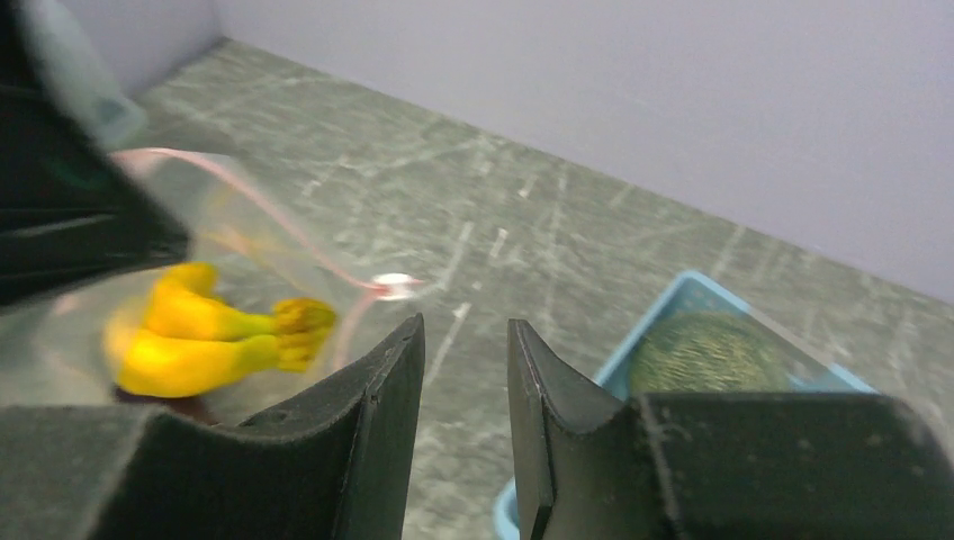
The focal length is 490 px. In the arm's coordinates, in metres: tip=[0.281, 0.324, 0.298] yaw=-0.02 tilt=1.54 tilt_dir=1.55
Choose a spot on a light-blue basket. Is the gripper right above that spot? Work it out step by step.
Light-blue basket: pixel (693, 293)
Where the gripper would land: (440, 523)
Gap right in the picture ≈ 0.224 m
Gap up in the picture ≈ 0.188 m
Picture right, in the arm's axes = (cos(yaw), sin(yaw)) = (cos(-0.02), sin(-0.02)) = (1.000, -0.020)
Picture up, in the arm's axes = (-sin(yaw), cos(yaw)) = (0.020, 1.000)
Move = gap right · picture right + gap up · picture up = 0.224 · (1.000, -0.020) + 0.188 · (0.020, 1.000) = (0.228, 0.184) m
Target = tip + move = (0.281, 0.324) + (0.228, 0.184) = (0.509, 0.508) m
Distance to move = √(0.228² + 0.184²) = 0.293 m
Lined up (within 0.02 m)? 0.293 ≥ 0.02, so no
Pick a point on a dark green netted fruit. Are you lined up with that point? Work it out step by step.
Dark green netted fruit: pixel (707, 351)
Where the gripper would land: (440, 523)
Gap right in the picture ≈ 0.190 m
Gap up in the picture ≈ 0.099 m
Picture right, in the arm's axes = (cos(yaw), sin(yaw)) = (cos(-0.02), sin(-0.02)) = (1.000, -0.020)
Picture up, in the arm's axes = (-sin(yaw), cos(yaw)) = (0.020, 1.000)
Move = gap right · picture right + gap up · picture up = 0.190 · (1.000, -0.020) + 0.099 · (0.020, 1.000) = (0.192, 0.095) m
Target = tip + move = (0.281, 0.324) + (0.192, 0.095) = (0.473, 0.419) m
Distance to move = √(0.192² + 0.095²) = 0.214 m
Lined up (within 0.02 m)? 0.214 ≥ 0.02, so no
